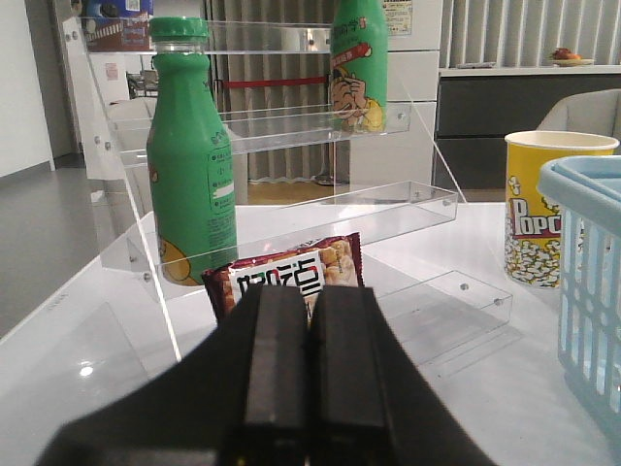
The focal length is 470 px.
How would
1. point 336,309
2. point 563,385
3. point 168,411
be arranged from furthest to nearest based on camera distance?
point 563,385 → point 336,309 → point 168,411

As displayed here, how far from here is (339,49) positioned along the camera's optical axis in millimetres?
531

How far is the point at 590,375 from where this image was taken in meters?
0.375

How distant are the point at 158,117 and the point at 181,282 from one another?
0.424 ft

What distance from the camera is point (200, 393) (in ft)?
0.239

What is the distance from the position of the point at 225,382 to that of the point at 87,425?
0.021 meters

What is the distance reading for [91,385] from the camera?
0.429 metres

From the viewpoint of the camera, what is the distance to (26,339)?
19.86 inches

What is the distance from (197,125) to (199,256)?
0.332ft

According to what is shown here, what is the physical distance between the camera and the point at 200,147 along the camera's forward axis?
14.03 inches

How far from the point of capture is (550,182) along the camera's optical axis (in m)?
0.365

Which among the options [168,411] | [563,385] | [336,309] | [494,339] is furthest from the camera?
[494,339]

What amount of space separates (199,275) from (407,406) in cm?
32.3

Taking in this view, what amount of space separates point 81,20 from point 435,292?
47.6cm

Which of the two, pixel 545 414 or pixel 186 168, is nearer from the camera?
pixel 186 168

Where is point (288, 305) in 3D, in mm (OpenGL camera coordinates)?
(-5, -21, -105)

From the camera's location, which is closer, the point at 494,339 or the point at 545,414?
the point at 545,414

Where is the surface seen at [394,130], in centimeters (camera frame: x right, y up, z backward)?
(9.7, 9.5, -55.8)

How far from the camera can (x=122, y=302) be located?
0.582 meters

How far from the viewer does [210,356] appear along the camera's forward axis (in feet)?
0.275

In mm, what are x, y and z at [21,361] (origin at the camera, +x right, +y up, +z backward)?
(-281, -146, -466)

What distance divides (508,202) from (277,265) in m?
0.357

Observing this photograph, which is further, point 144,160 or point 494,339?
point 494,339
